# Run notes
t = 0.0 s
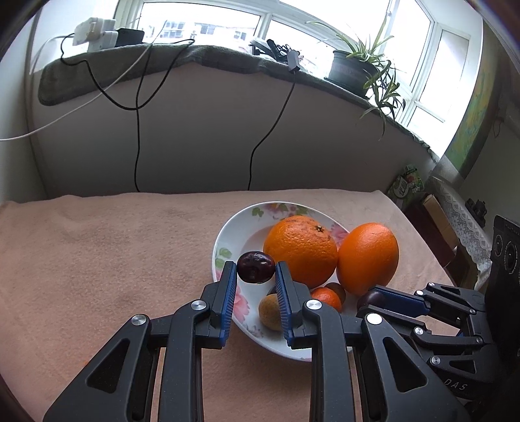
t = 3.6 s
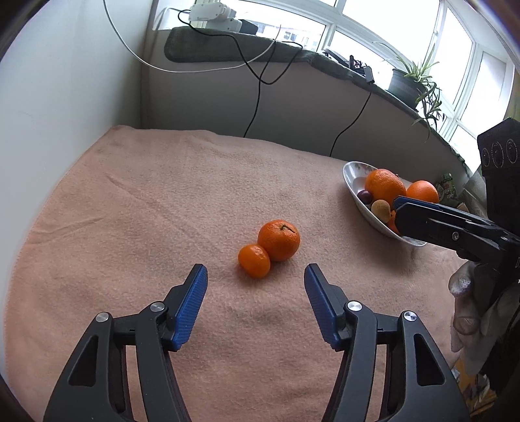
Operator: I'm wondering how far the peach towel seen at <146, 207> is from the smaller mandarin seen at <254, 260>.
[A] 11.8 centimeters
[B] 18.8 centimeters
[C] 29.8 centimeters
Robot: [A]
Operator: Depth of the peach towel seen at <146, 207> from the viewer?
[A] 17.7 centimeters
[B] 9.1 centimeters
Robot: [A]
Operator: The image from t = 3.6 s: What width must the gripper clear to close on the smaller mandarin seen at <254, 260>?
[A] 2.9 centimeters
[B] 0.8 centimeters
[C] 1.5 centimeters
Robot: [A]
